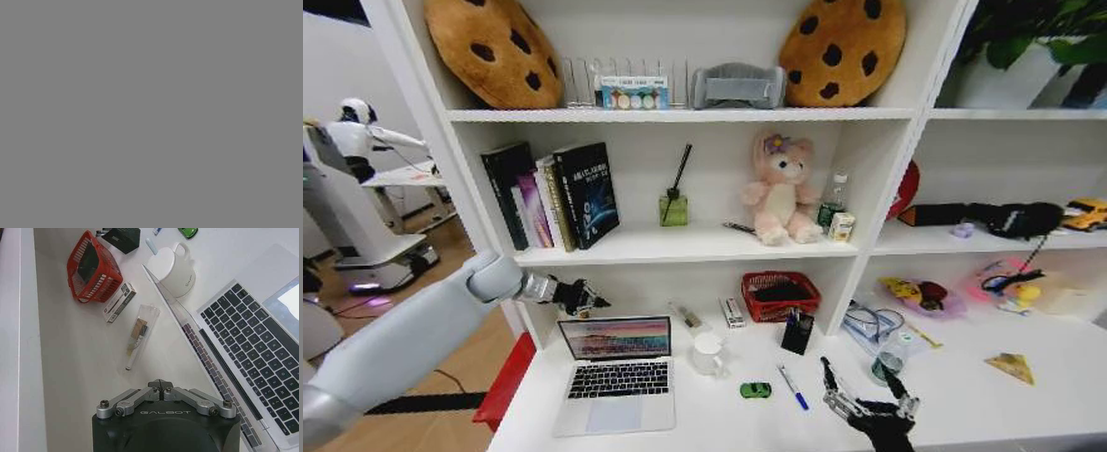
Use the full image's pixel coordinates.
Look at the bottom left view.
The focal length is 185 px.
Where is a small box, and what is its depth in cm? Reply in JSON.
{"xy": [120, 302], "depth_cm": 61.5}
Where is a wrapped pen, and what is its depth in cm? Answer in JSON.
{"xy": [139, 334], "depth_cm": 53.9}
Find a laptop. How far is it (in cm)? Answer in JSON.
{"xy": [243, 368], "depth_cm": 34.8}
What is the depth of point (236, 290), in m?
0.382
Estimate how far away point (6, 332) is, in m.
0.201
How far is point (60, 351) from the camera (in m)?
0.476
